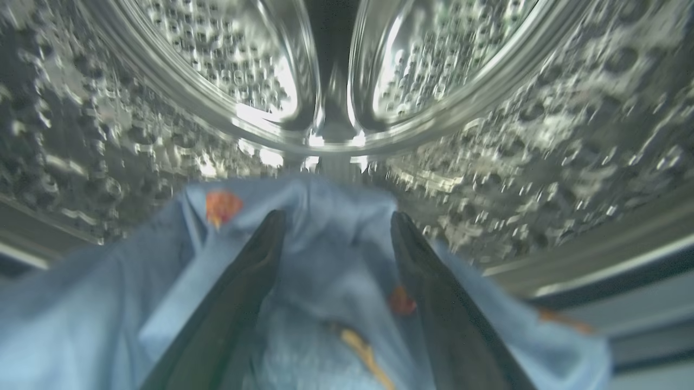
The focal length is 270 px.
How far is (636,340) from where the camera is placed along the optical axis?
18.5 centimetres

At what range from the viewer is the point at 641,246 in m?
0.191
